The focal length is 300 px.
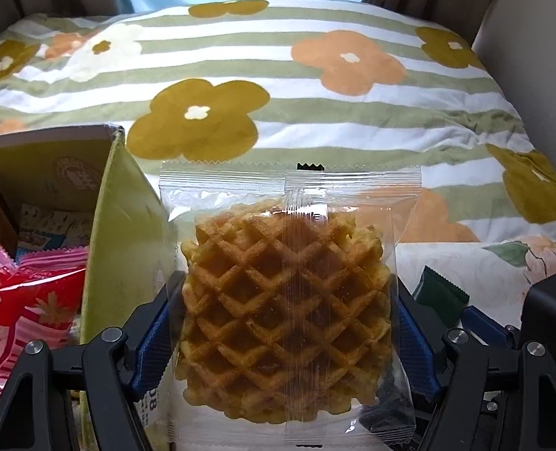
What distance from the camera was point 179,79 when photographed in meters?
0.61

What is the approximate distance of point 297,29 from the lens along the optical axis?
711mm

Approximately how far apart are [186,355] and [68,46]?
1.16m

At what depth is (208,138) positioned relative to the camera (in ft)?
1.73

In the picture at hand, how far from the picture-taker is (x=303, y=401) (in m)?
0.09

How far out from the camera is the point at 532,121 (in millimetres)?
670

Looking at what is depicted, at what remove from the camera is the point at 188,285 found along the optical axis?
0.325 ft

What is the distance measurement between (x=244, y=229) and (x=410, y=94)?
689 millimetres

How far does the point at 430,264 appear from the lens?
242 mm

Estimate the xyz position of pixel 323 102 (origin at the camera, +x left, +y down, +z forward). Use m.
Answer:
(-0.097, -0.261, 0.587)

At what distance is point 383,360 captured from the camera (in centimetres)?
9.7

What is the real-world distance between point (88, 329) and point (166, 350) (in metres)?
0.04

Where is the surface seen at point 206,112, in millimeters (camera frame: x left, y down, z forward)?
(146, -227, 559)

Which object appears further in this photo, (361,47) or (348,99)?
(361,47)

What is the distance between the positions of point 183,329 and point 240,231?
0.136ft

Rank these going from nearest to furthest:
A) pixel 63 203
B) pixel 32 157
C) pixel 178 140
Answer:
pixel 32 157, pixel 63 203, pixel 178 140

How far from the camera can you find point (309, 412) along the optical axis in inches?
3.57

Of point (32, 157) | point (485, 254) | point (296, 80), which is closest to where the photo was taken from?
point (32, 157)

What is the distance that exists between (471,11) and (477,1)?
5.7 cm

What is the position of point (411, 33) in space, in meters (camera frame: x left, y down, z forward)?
(-0.441, -0.625, 0.752)

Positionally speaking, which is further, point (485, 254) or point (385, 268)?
point (485, 254)

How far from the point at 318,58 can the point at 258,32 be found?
20.5 cm

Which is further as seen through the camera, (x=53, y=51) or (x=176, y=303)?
(x=53, y=51)
